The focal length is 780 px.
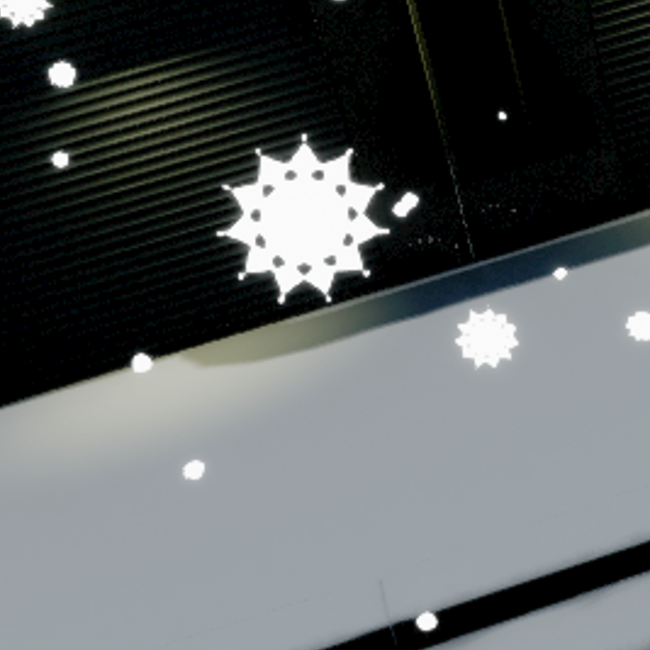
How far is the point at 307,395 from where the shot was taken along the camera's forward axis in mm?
6898

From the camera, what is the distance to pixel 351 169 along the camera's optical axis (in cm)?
912

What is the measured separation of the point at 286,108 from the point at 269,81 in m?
0.36

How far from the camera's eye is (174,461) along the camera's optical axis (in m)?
6.50

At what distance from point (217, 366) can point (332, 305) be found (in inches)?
72.6

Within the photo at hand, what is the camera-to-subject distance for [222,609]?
4.56 metres

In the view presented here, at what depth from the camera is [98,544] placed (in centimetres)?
566

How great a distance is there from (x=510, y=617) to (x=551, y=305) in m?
3.67

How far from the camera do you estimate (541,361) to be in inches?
241

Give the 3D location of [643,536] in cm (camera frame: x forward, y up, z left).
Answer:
(400, -103, -161)

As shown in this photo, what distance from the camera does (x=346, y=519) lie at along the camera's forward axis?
498 centimetres

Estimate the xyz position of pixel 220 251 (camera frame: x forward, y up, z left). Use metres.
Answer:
(9.34, 0.93, 1.22)

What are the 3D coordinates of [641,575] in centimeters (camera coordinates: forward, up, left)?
(405, -123, -161)

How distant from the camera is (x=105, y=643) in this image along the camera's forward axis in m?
4.60

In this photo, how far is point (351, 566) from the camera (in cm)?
455

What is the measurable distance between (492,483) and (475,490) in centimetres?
11
